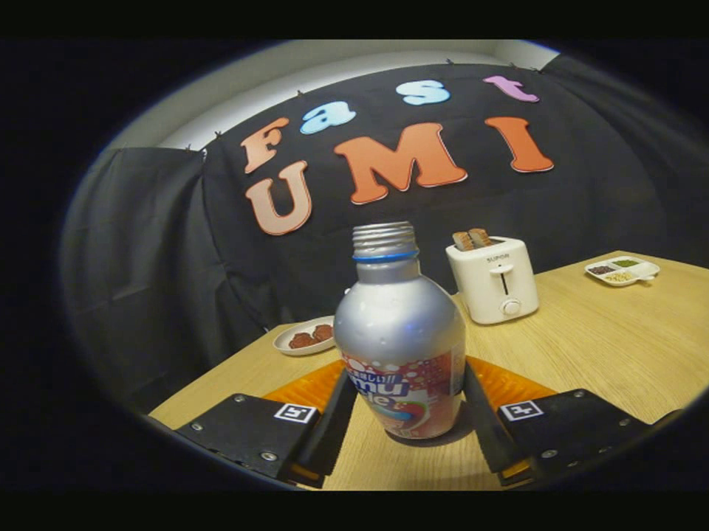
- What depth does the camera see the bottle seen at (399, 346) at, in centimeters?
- 9.1 centimeters
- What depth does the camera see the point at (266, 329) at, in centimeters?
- 109.6 centimeters
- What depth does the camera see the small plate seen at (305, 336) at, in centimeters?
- 63.1 centimeters
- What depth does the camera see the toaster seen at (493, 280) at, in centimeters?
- 35.4 centimeters
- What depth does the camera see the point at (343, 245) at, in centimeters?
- 85.3 centimeters
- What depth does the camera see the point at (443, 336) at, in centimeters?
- 9.3 centimeters
